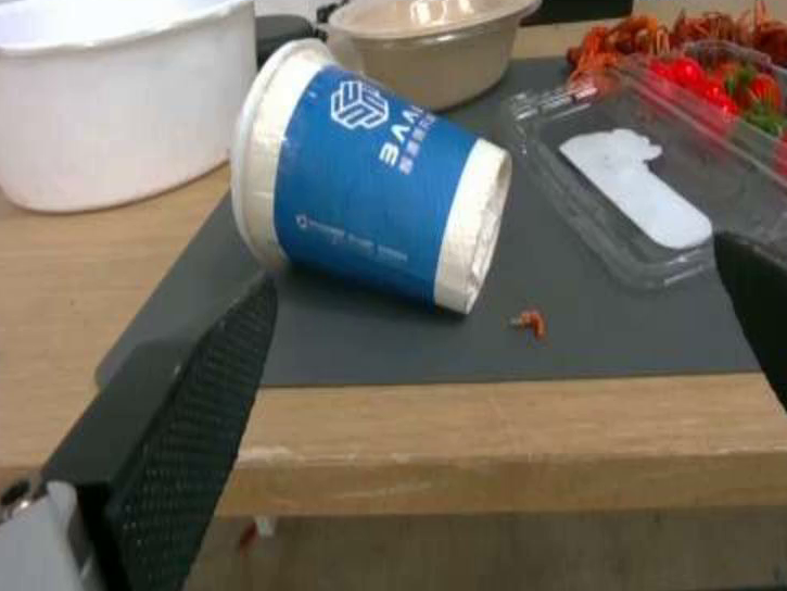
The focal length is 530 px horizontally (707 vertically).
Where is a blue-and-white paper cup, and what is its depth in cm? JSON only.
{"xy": [359, 187], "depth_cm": 23.6}
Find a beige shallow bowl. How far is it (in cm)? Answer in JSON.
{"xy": [432, 35], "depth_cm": 39.6}
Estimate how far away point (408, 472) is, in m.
0.19
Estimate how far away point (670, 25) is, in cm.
63.8
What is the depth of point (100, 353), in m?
0.25
